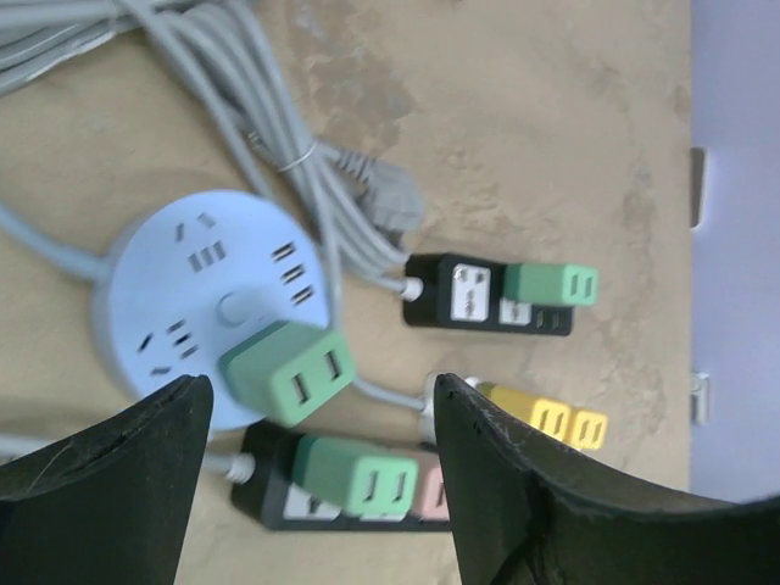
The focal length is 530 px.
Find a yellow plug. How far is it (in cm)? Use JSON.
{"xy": [539, 411], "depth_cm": 30.4}
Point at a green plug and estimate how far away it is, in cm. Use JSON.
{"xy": [561, 285], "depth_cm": 32.2}
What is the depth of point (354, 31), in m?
0.32
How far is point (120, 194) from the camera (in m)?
0.24
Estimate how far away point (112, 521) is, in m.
0.09
